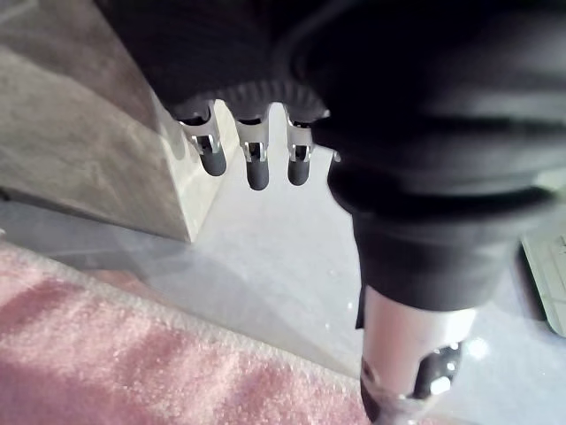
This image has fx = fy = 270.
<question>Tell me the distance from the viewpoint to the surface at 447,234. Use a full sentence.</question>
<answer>From the viewpoint of this photo, the surface at 447,234 is 6.4 cm away.</answer>
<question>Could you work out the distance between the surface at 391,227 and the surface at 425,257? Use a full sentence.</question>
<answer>A string stretched from the surface at 391,227 to the surface at 425,257 would measure 1.2 cm.</answer>
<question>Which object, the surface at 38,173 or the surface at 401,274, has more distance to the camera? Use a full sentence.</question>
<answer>Of the surface at 38,173 and the surface at 401,274, the more distant from the viewpoint is the surface at 38,173.</answer>
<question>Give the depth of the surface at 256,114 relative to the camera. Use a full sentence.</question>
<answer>In camera coordinates, the surface at 256,114 has a depth of 10.6 cm.</answer>
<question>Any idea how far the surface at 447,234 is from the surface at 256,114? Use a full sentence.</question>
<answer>The distance separating the surface at 447,234 and the surface at 256,114 is roughly 8.0 cm.</answer>
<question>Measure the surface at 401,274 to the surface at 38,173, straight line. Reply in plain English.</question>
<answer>Straight-line distance, the surface at 401,274 to the surface at 38,173: 24.4 cm.</answer>
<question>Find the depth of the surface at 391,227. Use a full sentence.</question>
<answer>The surface at 391,227 lies at roughly 6.7 cm from the camera.</answer>
